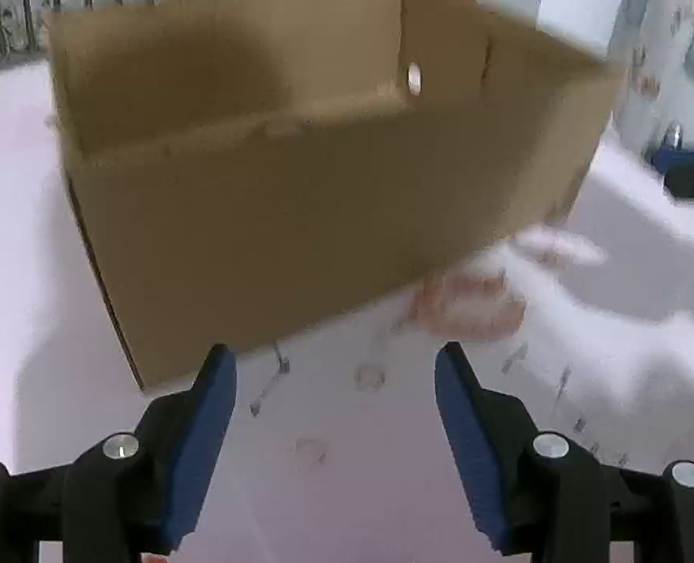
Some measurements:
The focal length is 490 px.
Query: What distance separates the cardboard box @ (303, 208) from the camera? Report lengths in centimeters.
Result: 16.6 cm.
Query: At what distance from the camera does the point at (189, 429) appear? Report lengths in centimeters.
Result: 8.7 cm.
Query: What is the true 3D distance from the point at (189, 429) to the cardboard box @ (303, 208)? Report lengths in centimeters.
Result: 9.7 cm.
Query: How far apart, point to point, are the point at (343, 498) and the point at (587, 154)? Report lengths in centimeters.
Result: 24.3 cm.
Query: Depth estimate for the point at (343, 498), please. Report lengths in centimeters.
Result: 17.4 cm.
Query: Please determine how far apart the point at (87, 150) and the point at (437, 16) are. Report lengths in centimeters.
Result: 29.7 cm.
